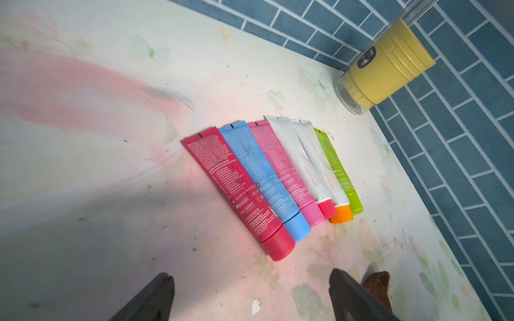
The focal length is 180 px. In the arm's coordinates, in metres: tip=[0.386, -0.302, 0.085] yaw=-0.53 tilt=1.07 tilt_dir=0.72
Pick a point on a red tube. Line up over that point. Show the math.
Red tube: pixel (236, 188)
Going straight down, the gripper lands at: (206, 272)
Error right in the image ≈ 0.017 m
Error up in the image ≈ 0.070 m
Image right, in the arm's axes = (cos(yaw), sin(yaw)) = (cos(-0.53), sin(-0.53)) = (0.863, -0.506)
Image up, in the arm's axes = (-sin(yaw), cos(yaw)) = (0.506, 0.863)
Move = error right × image right + error up × image up = 0.017 × (0.863, -0.506) + 0.070 × (0.506, 0.863) = (0.050, 0.052) m
Goal = tip + move = (0.386, -0.302) + (0.050, 0.052) = (0.436, -0.250) m
Length of the move = √(0.050² + 0.052²) = 0.072 m
Lined up already (within 0.02 m)? 0.072 ≥ 0.02, so no
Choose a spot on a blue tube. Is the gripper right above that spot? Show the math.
Blue tube: pixel (247, 149)
Going straight down, the gripper lands at: (206, 272)
Error right in the image ≈ 0.030 m
Error up in the image ≈ 0.122 m
Image right, in the arm's axes = (cos(yaw), sin(yaw)) = (cos(-0.53), sin(-0.53)) = (0.863, -0.506)
Image up, in the arm's axes = (-sin(yaw), cos(yaw)) = (0.506, 0.863)
Move = error right × image right + error up × image up = 0.030 × (0.863, -0.506) + 0.122 × (0.506, 0.863) = (0.088, 0.090) m
Goal = tip + move = (0.386, -0.302) + (0.088, 0.090) = (0.474, -0.212) m
Length of the move = √(0.088² + 0.090²) = 0.126 m
Lined up (within 0.02 m)? 0.126 ≥ 0.02, so no
